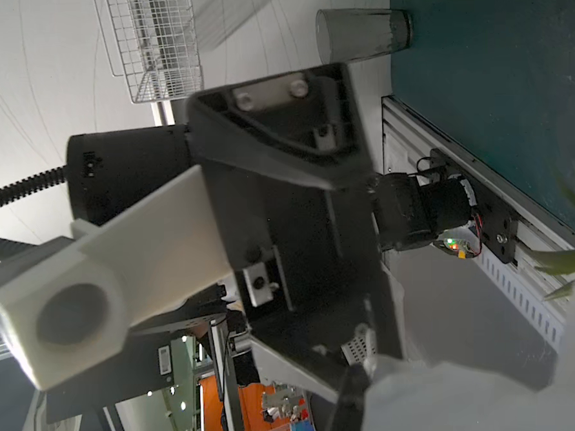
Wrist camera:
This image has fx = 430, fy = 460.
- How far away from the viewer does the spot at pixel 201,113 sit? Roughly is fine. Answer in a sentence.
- The estimated depth of the spot at pixel 201,113 from the camera is 164 mm.
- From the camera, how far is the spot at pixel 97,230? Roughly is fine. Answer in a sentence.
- Measured from the camera, the spot at pixel 97,230 is 169 mm away.
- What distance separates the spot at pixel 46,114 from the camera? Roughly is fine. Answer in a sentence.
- The spot at pixel 46,114 appears at a camera distance of 735 mm.
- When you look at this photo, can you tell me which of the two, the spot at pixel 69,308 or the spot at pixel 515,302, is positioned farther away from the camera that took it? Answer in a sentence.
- Seen from the camera, of the spot at pixel 69,308 and the spot at pixel 515,302 the further one is the spot at pixel 515,302.
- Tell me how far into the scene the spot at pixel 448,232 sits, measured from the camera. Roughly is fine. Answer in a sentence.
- The image puts the spot at pixel 448,232 at a depth of 599 mm.
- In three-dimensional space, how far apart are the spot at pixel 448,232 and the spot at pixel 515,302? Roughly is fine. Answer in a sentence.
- A straight line from the spot at pixel 448,232 to the spot at pixel 515,302 would be 129 mm long.
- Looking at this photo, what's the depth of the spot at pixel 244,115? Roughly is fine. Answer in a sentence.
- The range from the camera to the spot at pixel 244,115 is 162 mm.
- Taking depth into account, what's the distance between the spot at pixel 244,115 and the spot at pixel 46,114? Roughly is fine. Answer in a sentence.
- The Euclidean distance from the spot at pixel 244,115 to the spot at pixel 46,114 measures 682 mm.
